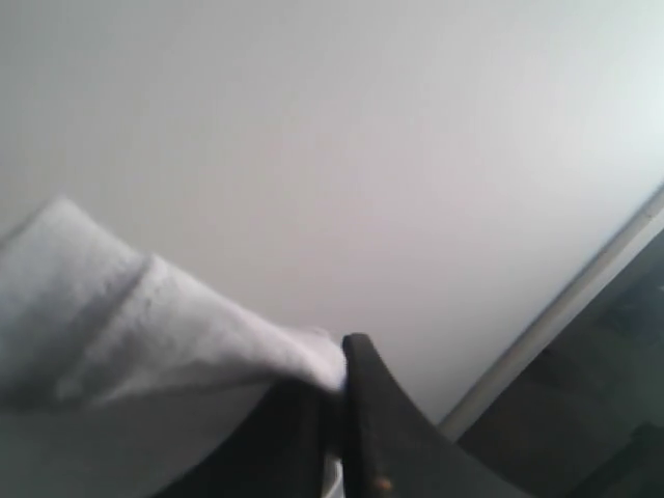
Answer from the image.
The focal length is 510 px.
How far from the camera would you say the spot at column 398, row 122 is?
659 mm
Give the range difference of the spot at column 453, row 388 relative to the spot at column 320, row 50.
499 mm
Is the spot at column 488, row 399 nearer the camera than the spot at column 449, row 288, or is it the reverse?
the spot at column 449, row 288
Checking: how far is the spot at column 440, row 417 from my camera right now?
1120 mm
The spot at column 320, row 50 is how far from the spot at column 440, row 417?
858 mm
